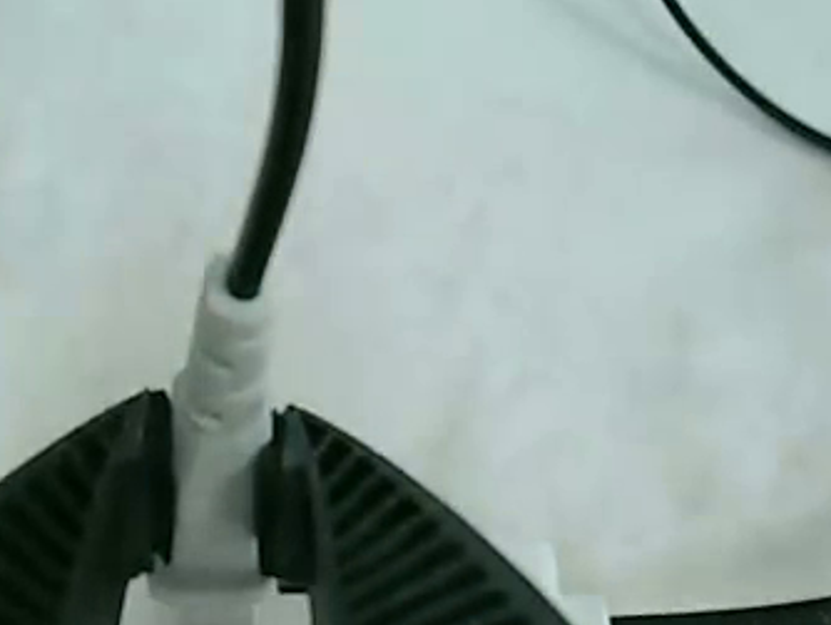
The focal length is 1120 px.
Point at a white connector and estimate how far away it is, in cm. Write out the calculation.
Location: (220, 389)
Edges: (172, 433), (266, 444)
Size in pixels = sqrt((266 - 172)^2 + (444 - 433)^2) = 95 px
Physical size ≈ 1.1 cm
Distance from the camera = focal length * physical size / size in pixels = 1120 * 1.1 / 95 = 13.0 cm
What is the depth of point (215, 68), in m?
0.28
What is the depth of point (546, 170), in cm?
25.6
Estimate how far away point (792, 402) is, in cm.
21.7
